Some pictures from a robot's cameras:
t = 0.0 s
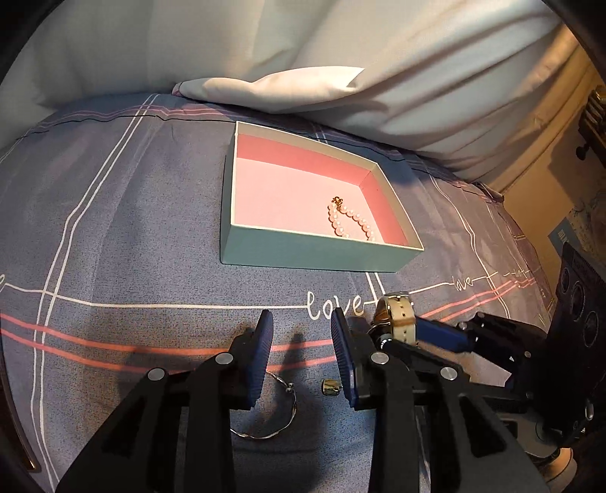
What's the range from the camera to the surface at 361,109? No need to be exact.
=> about 0.32 meters
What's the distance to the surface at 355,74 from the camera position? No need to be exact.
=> about 0.23 meters
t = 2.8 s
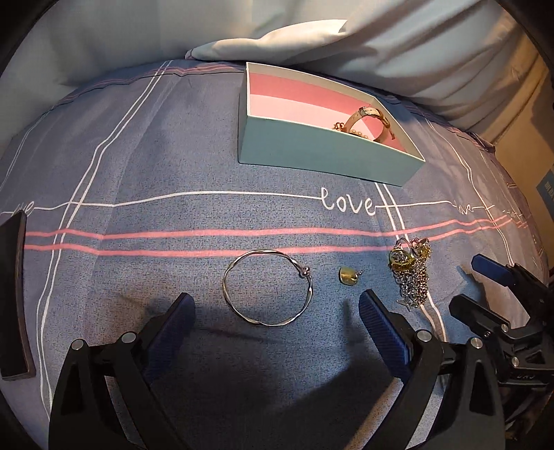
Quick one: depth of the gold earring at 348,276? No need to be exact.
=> about 0.14 meters
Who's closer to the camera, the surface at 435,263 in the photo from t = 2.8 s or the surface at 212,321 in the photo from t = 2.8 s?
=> the surface at 212,321 in the photo from t = 2.8 s
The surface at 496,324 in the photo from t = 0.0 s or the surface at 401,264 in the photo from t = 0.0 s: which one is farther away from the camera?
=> the surface at 401,264 in the photo from t = 0.0 s
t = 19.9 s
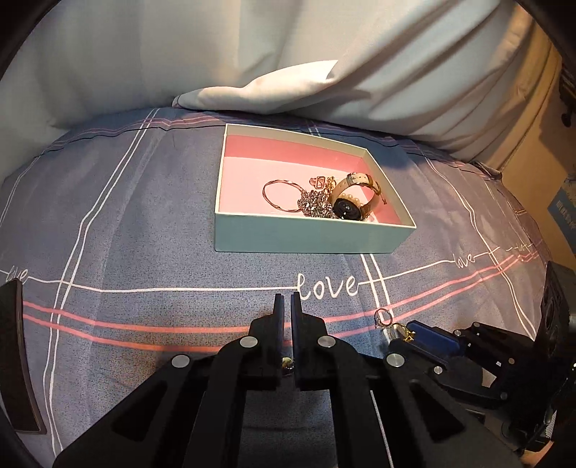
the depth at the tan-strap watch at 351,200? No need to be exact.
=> about 0.27 meters
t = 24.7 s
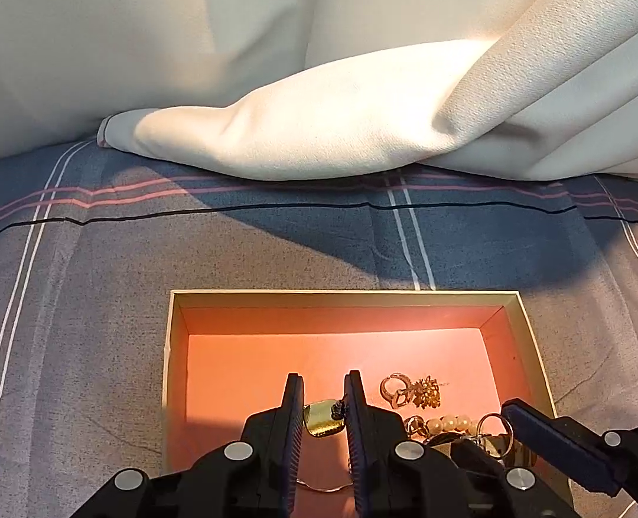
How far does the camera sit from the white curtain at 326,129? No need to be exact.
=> about 0.18 meters
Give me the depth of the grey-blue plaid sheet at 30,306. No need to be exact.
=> about 0.20 meters
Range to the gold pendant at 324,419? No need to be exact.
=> about 0.11 meters
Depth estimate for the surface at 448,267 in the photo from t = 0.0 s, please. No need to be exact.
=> about 0.30 meters
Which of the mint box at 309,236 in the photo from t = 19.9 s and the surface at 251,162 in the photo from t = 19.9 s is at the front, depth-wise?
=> the mint box at 309,236 in the photo from t = 19.9 s
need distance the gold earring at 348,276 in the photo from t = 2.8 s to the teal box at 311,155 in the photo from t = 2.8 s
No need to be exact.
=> about 0.11 meters
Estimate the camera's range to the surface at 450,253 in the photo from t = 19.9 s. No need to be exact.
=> about 0.26 meters
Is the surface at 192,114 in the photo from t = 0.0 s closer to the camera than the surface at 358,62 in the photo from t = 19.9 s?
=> nope
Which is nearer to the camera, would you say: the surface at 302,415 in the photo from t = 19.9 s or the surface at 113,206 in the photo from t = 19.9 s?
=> the surface at 302,415 in the photo from t = 19.9 s
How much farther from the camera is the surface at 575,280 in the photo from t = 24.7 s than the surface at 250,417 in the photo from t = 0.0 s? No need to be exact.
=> 0.14 meters
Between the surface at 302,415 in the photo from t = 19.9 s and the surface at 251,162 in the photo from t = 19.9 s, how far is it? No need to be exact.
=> about 0.28 meters
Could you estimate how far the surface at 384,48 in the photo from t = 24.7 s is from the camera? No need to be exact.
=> about 0.20 meters
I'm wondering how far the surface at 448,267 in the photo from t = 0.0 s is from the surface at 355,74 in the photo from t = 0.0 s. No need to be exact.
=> about 0.30 meters
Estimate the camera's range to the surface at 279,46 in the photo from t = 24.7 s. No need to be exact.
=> about 0.26 meters
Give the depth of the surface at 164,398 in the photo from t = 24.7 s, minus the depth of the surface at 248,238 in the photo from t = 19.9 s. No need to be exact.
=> -0.04 meters
